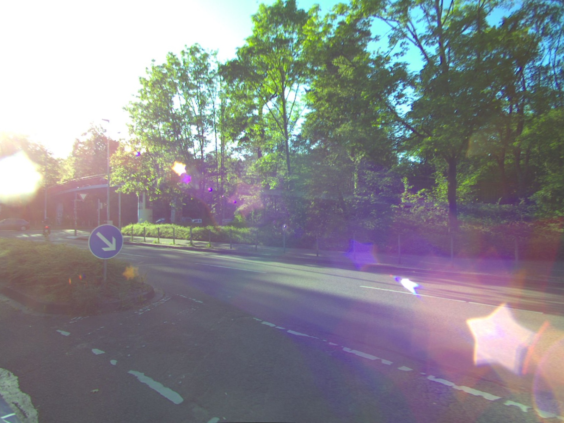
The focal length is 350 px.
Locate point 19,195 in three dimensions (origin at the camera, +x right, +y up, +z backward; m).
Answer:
(-44.16, 2.63, -56.29)

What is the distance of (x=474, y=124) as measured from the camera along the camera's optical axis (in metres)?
11.0

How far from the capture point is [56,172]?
54255 millimetres

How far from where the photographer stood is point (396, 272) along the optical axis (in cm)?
1027

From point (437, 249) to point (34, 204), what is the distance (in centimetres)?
6999

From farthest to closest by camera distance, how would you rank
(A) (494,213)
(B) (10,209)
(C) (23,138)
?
1. (B) (10,209)
2. (C) (23,138)
3. (A) (494,213)

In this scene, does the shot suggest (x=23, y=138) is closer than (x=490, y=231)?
No

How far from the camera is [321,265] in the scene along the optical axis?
11507 mm

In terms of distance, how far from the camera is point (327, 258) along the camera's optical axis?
43.4 feet

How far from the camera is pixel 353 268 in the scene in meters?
11.1

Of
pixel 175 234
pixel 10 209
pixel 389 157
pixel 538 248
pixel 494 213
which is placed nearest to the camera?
pixel 538 248

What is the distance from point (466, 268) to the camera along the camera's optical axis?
10.5 meters

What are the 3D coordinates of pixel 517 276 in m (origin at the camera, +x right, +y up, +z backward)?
(5.93, -1.60, -9.32)

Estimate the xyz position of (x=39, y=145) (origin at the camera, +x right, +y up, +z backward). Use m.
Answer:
(-36.68, 9.70, -50.76)

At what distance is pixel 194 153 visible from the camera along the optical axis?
2344 centimetres

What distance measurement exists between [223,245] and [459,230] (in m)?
11.3

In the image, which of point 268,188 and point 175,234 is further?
point 268,188

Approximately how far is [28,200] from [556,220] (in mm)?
70213

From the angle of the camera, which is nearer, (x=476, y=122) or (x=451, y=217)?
(x=476, y=122)

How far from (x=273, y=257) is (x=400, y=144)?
6.53 meters

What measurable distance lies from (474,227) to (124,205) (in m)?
54.5

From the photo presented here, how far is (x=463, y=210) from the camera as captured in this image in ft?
56.1

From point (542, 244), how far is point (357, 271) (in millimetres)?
6844
